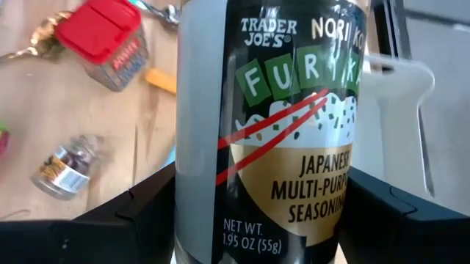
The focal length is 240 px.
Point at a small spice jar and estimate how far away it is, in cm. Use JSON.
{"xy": [101, 31], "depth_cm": 20.7}
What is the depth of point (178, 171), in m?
0.08
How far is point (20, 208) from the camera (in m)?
0.23
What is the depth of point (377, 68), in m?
0.30
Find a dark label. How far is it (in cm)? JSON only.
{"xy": [296, 39], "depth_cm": 5.9}
